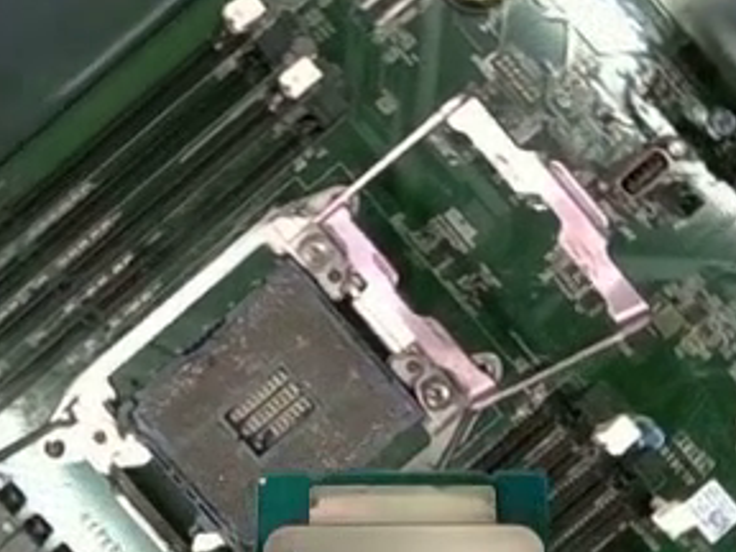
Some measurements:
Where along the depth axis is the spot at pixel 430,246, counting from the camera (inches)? 10.2 inches
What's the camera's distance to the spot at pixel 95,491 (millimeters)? 257 millimeters
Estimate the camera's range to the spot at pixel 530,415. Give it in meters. 0.259 meters
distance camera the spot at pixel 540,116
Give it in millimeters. 258 millimeters
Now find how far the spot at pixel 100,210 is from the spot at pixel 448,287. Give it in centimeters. 8.9 centimeters
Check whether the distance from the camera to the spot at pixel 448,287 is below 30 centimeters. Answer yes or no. Yes
